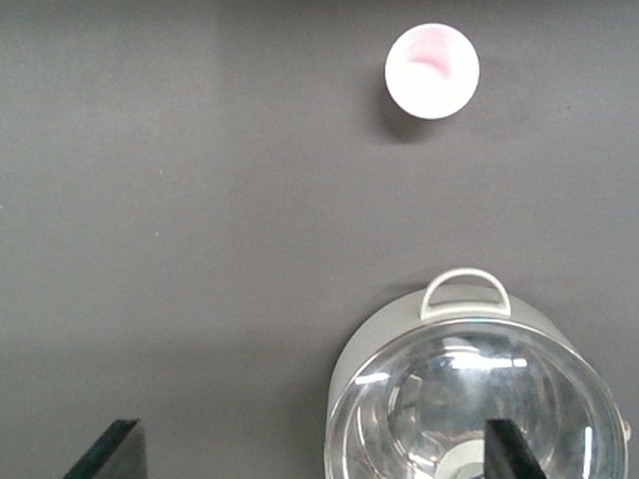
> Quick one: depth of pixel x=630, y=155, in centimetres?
I'd say 54.7 cm.
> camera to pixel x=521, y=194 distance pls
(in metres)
The depth is 0.560 m.
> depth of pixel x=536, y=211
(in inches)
22.1 in.
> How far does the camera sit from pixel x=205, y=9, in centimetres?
I'd estimate 56.3 cm.
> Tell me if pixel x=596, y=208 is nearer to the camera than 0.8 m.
Yes.
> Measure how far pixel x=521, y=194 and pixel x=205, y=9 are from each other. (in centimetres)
Close to 35.8 cm.
